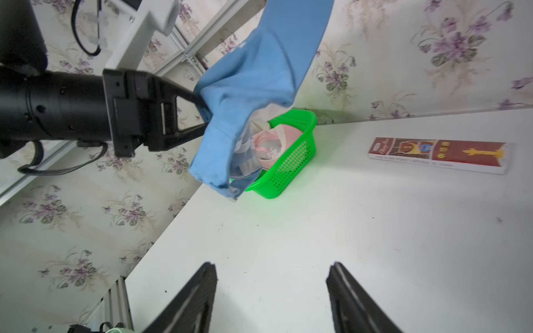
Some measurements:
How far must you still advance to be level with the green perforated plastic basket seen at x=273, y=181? About 32.9cm.
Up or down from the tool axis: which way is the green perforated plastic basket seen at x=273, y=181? Down.
